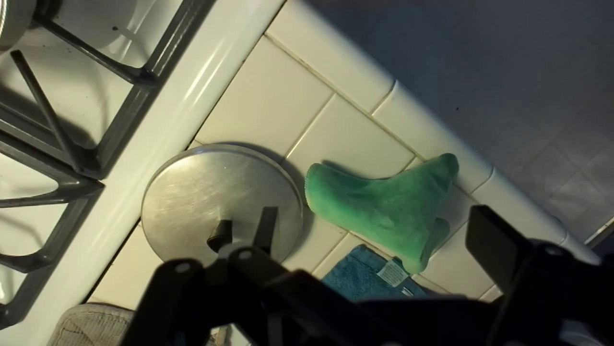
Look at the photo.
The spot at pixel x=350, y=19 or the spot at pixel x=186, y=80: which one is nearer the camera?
the spot at pixel x=186, y=80
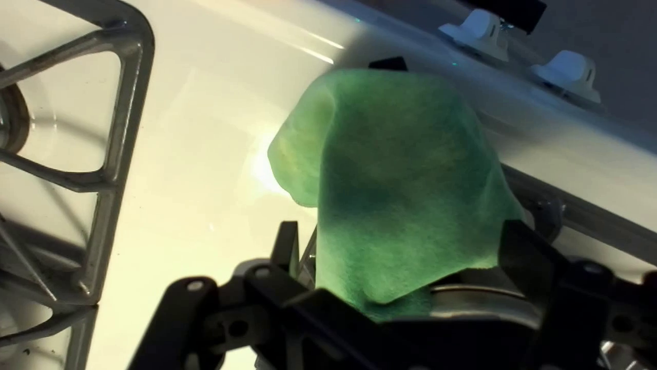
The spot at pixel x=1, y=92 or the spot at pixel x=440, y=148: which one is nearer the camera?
the spot at pixel x=440, y=148
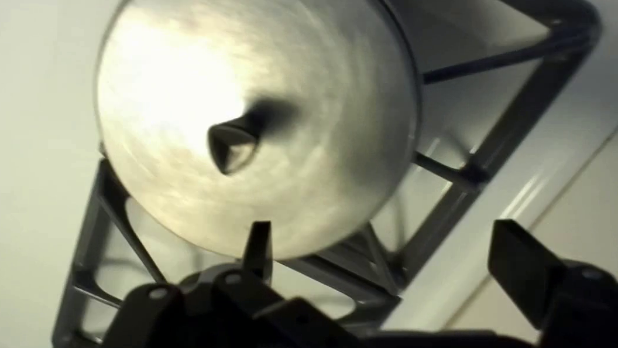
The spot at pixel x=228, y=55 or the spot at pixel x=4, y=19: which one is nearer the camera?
the spot at pixel x=228, y=55
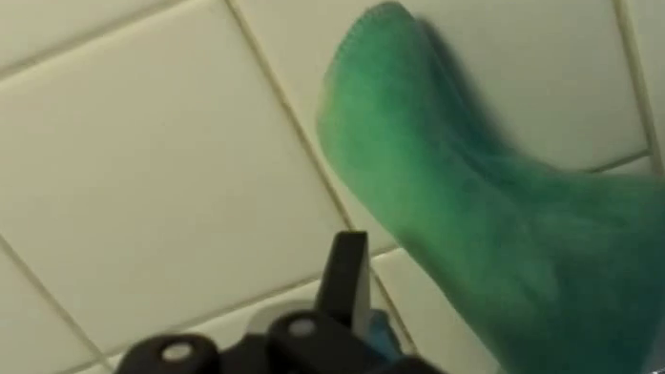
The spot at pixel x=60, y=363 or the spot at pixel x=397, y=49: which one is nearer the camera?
the spot at pixel x=397, y=49
